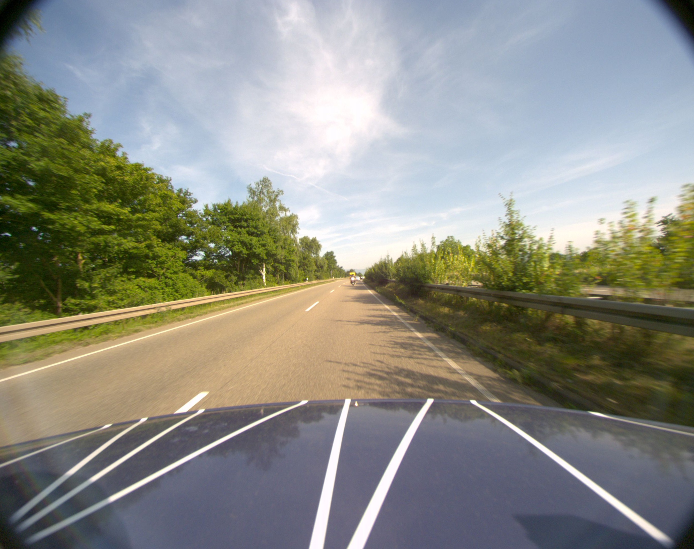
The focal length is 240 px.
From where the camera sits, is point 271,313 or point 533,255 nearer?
point 533,255

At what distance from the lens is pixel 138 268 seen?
1253 cm

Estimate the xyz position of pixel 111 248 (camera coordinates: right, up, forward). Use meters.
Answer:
(-9.22, 1.12, 9.49)

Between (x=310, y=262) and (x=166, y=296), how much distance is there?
139 ft

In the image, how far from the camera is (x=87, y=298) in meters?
9.44

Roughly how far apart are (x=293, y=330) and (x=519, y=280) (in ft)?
20.3

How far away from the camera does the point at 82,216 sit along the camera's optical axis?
25.2ft

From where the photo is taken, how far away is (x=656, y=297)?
3245 mm

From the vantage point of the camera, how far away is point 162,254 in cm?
1322

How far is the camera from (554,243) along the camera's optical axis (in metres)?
5.33

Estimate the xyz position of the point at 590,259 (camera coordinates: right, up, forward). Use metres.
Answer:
(3.97, 0.30, 3.99)

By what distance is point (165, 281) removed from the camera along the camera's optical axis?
43.6 feet

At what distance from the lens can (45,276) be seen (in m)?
9.67

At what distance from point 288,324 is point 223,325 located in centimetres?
252

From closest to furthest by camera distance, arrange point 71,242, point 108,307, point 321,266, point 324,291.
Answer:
point 71,242 < point 108,307 < point 324,291 < point 321,266

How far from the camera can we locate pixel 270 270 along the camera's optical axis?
3501cm

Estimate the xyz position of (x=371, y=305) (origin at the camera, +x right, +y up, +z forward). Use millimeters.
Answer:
(1226, -1491, 13088)

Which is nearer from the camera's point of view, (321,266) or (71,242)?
(71,242)

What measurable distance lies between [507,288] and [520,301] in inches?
15.4

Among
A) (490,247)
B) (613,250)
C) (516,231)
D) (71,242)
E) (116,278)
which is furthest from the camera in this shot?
(116,278)

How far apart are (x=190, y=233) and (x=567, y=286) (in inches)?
895

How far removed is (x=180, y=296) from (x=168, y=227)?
4.76m

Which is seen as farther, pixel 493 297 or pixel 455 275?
pixel 455 275
